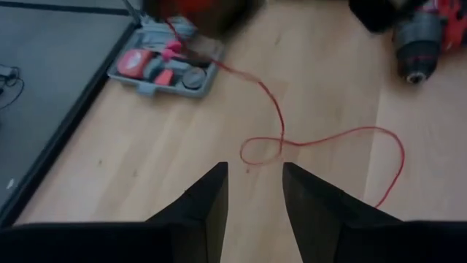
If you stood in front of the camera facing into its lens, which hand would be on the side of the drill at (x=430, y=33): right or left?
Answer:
left
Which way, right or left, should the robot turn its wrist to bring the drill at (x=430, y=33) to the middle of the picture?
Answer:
right
